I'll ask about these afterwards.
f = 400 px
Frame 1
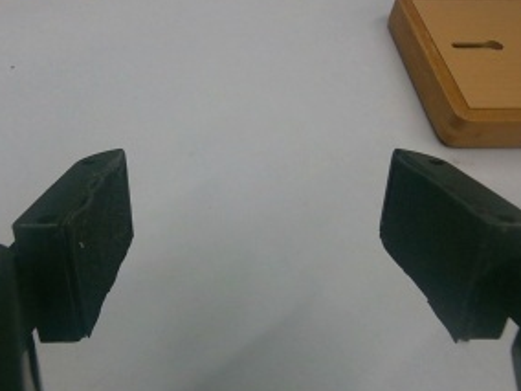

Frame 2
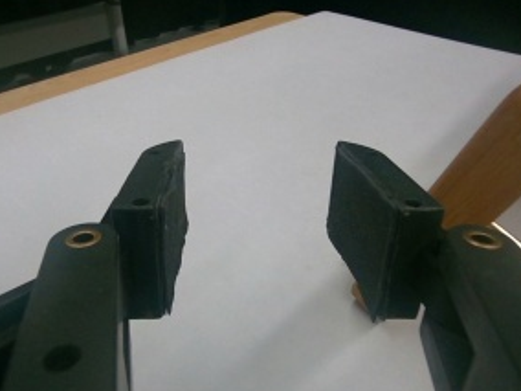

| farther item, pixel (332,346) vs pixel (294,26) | pixel (294,26) |
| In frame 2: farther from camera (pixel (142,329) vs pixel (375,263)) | pixel (142,329) |
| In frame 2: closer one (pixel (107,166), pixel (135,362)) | pixel (135,362) |
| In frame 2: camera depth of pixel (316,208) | 253 mm |
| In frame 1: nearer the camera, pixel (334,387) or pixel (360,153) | pixel (334,387) |
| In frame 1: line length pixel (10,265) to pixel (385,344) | 137 mm |
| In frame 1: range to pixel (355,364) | 152 mm |
